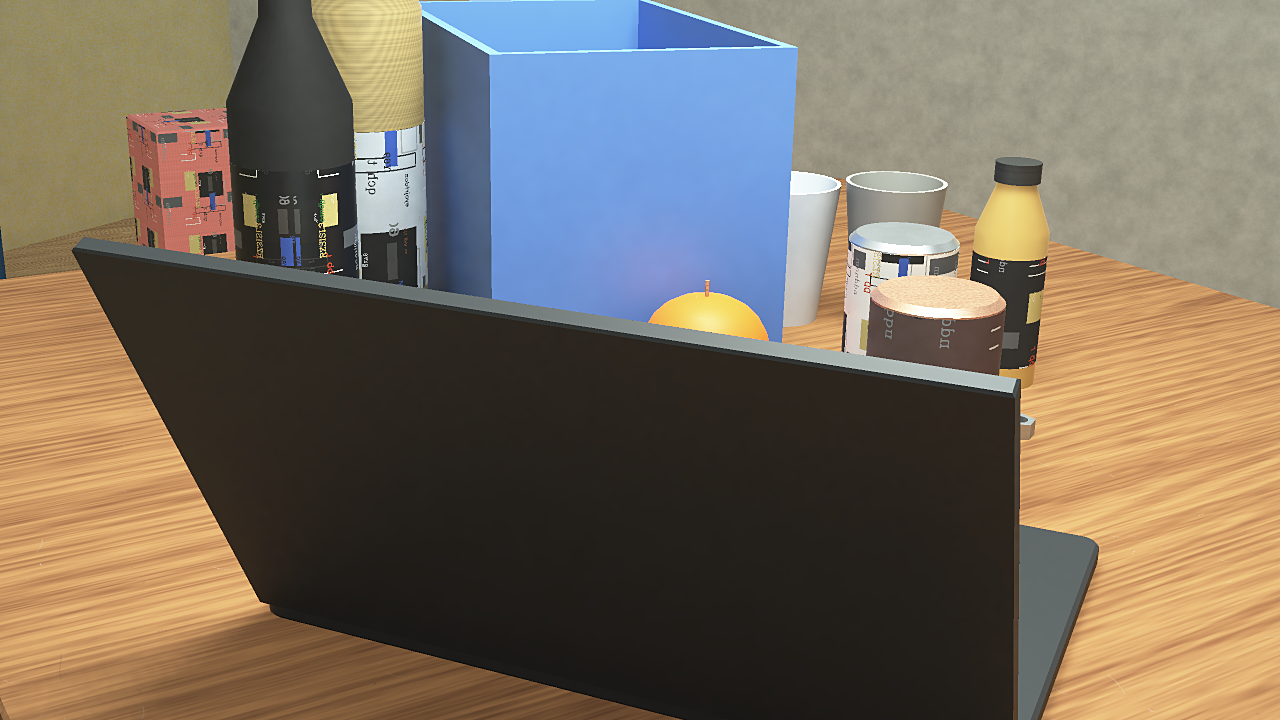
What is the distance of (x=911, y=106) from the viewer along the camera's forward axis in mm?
4226

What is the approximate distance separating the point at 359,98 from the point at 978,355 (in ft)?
1.45

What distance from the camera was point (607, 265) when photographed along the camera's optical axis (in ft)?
3.23

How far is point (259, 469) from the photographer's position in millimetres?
628

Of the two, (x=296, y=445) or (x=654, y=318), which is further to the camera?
(x=654, y=318)

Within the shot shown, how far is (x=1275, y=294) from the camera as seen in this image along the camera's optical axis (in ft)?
12.86

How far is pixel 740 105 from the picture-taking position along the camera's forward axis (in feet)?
3.21

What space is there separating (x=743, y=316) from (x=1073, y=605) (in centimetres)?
30.1

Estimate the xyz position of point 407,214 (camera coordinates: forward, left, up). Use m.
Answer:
(1.056, 0.159, 0.099)

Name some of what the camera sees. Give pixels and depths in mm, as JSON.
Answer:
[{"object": "laptop", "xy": [606, 494], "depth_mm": 548}]

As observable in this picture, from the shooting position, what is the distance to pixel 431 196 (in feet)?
3.69

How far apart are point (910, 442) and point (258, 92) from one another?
0.57m

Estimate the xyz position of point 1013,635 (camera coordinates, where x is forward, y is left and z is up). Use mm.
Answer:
(517, -125, -92)

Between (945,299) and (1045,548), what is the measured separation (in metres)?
0.15

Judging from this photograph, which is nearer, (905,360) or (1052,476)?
(905,360)

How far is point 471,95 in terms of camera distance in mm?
972

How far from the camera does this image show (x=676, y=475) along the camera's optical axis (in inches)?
20.67

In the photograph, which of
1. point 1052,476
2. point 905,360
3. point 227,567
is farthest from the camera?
point 1052,476
